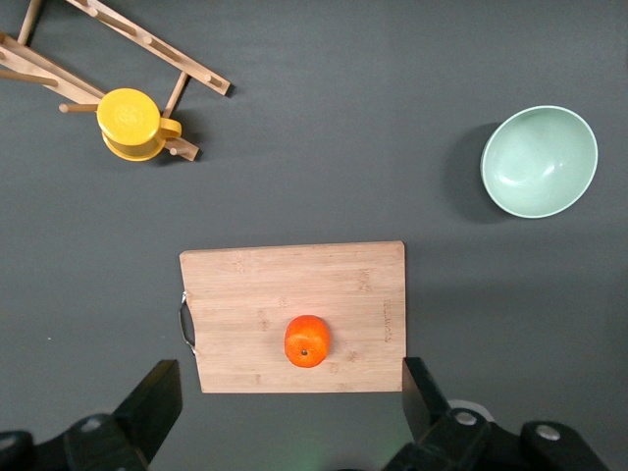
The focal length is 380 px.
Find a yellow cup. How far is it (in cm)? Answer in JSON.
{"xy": [133, 128], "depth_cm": 43.5}
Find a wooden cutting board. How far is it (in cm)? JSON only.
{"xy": [245, 293], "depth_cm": 57.3}
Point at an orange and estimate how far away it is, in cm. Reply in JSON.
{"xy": [308, 338], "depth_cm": 52.5}
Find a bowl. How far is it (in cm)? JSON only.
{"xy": [540, 157], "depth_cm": 49.5}
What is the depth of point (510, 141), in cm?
49.4
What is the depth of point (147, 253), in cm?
58.2
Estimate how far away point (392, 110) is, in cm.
50.7
